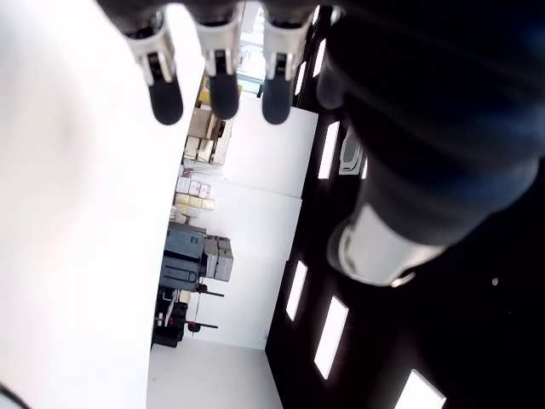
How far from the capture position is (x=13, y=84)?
0.288 ft

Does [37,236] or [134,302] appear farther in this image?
[134,302]

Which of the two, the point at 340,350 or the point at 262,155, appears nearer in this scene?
the point at 340,350

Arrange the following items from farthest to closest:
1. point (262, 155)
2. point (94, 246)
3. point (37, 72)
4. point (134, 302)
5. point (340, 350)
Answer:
point (262, 155) > point (340, 350) > point (134, 302) > point (94, 246) > point (37, 72)

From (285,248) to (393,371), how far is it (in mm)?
2115

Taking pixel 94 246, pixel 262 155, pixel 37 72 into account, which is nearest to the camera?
pixel 37 72

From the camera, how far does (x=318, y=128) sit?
4012mm

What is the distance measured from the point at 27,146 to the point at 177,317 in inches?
150.30

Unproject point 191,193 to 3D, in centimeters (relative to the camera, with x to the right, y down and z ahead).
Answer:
(-85.0, -13.2, 376.5)

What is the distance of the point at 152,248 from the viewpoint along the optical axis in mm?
451

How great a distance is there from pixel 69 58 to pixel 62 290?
0.13 meters

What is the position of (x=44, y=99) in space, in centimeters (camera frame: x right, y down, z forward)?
(-9.2, -4.3, 11.4)

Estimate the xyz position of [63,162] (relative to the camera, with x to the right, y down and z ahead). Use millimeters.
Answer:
(-101, -21, 148)

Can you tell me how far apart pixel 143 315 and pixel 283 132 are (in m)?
3.58

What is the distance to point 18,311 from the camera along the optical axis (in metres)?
0.12

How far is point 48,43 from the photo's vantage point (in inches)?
3.98

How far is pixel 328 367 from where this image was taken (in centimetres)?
281.1

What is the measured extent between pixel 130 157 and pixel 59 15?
17.3 centimetres

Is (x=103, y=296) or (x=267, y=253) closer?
(x=103, y=296)

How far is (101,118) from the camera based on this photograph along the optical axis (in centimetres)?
18.6

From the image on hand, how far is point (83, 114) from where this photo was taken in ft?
0.52

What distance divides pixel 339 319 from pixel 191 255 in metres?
1.46

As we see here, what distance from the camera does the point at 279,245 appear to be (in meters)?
4.04
